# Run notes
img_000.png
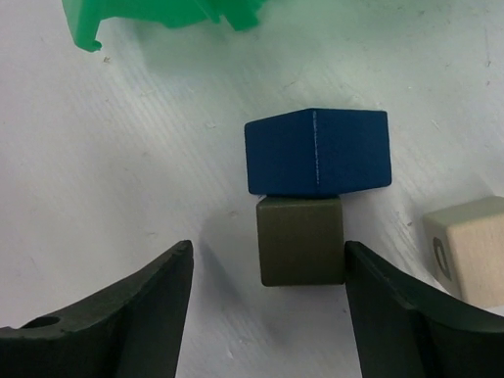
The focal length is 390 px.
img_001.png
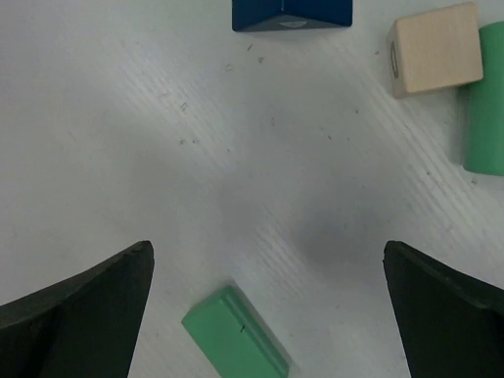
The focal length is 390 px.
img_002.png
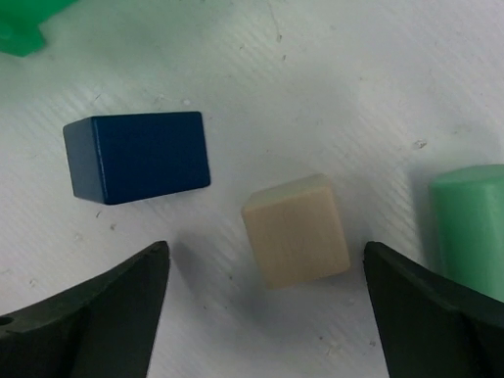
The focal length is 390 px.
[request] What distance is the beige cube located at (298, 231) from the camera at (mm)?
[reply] 123 mm.
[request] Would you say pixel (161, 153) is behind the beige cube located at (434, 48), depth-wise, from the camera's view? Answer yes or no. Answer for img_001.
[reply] Yes.
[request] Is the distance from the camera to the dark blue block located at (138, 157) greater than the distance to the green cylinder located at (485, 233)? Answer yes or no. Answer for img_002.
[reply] Yes.
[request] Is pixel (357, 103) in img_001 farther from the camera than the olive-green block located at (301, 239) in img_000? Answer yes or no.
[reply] Yes.
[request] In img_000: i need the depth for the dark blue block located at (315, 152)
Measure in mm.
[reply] 130 mm.
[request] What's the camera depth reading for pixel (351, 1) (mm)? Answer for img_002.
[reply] 136 mm.
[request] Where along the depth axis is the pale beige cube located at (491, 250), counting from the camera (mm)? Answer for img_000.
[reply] 120 mm.
